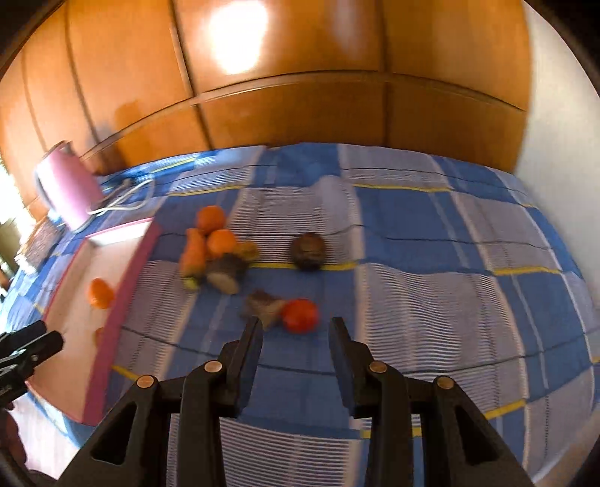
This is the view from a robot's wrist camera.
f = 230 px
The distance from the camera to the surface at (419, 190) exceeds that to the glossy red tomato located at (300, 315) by 5 inches.
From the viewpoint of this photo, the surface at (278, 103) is 15 inches away.
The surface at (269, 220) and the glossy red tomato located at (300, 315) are 6 inches apart.
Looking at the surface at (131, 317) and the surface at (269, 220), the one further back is the surface at (269, 220).
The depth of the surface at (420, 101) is 13 inches.
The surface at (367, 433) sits 5 inches from the camera.
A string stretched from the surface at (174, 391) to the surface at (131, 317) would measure 8 inches.
